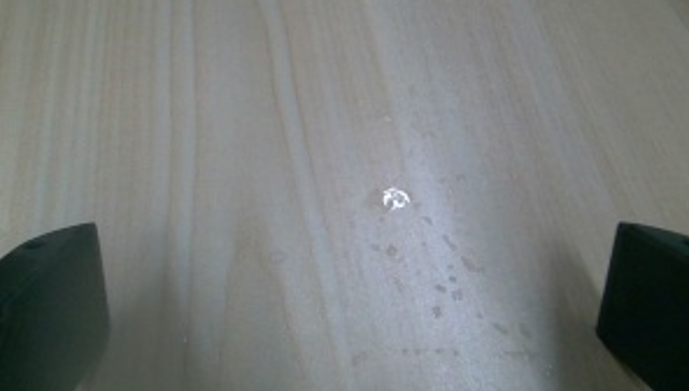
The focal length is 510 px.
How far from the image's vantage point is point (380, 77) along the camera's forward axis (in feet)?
0.416

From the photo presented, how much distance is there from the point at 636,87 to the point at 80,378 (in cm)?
13.6

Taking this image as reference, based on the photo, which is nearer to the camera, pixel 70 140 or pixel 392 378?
pixel 392 378

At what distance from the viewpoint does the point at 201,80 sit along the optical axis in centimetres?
12.3

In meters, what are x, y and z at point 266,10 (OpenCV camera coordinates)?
(-0.021, -0.050, 0.136)

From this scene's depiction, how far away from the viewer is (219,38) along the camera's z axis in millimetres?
130

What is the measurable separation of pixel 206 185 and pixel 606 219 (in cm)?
8.6

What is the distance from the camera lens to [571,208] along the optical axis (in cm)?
11.2

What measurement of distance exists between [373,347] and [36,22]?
12.1 cm

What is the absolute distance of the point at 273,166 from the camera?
0.369 ft

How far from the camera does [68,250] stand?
0.069 meters

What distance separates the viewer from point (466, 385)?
9.2cm

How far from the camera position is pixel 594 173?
0.117m

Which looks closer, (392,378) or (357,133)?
(392,378)

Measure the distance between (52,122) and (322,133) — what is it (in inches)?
2.52

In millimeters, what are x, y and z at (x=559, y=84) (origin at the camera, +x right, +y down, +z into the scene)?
(52, -27, 129)

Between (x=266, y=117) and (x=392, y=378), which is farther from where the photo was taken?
(x=266, y=117)

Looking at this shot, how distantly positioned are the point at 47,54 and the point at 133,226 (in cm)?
5.7

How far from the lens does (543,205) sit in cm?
11.2

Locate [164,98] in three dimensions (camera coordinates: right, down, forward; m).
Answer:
(-0.044, -0.023, 0.120)
